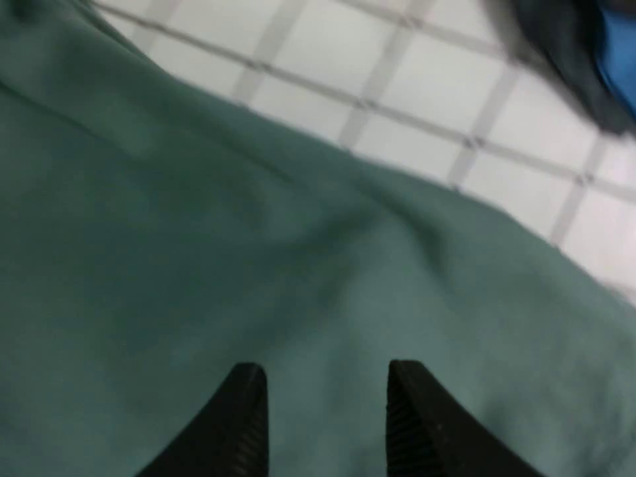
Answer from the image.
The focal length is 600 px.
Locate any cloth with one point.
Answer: [137, 265]
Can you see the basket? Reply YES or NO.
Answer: NO
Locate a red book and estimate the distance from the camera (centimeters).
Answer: I don't see a red book.
